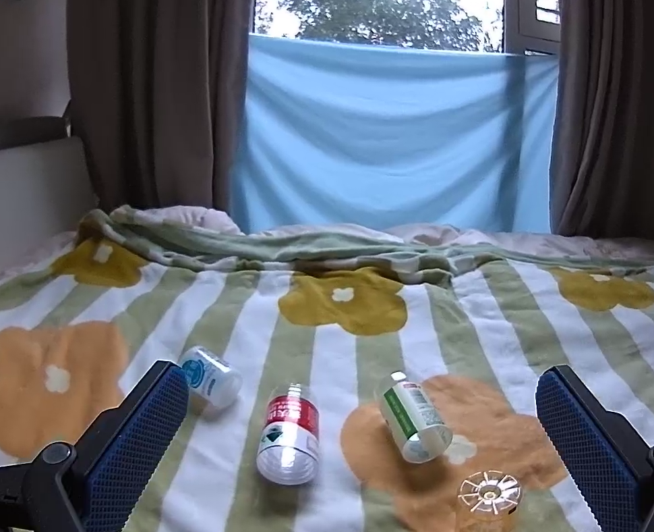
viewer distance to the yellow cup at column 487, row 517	28.5 centimetres
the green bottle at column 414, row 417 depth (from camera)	43.9 centimetres
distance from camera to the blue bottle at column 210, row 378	52.2 centimetres
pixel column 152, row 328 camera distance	66.1 centimetres
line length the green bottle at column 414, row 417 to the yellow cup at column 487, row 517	16.3 centimetres
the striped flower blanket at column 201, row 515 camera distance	35.9 centimetres
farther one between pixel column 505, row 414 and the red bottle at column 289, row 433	Pixel column 505, row 414
